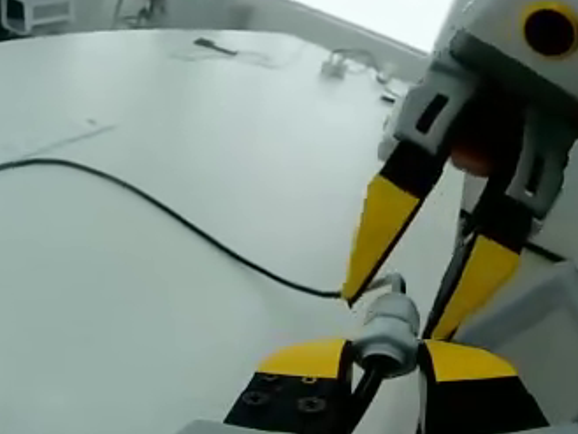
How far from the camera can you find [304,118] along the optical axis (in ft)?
2.898

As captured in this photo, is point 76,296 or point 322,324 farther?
point 322,324

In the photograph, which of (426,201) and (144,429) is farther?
(426,201)

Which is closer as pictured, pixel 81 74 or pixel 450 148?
pixel 450 148

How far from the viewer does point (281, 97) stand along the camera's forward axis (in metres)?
0.967

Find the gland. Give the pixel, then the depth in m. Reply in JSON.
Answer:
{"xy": [382, 320], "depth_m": 0.124}

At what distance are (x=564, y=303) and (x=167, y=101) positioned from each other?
0.759m

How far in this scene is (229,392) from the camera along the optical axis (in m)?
0.284

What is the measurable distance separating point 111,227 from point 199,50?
95.2 centimetres

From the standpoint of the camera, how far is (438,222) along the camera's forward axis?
0.624 meters

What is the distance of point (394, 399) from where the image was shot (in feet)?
1.011

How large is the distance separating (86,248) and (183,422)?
20.8 cm

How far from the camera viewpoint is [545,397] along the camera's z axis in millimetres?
238

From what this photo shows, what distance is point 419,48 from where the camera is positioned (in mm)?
2074

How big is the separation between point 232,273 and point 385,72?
1.619 metres

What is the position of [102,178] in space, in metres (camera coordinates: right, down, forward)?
(-0.258, -0.044, 0.462)

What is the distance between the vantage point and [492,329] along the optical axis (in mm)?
339

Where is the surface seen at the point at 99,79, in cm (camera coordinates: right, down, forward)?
(-44.1, -27.9, 71.5)
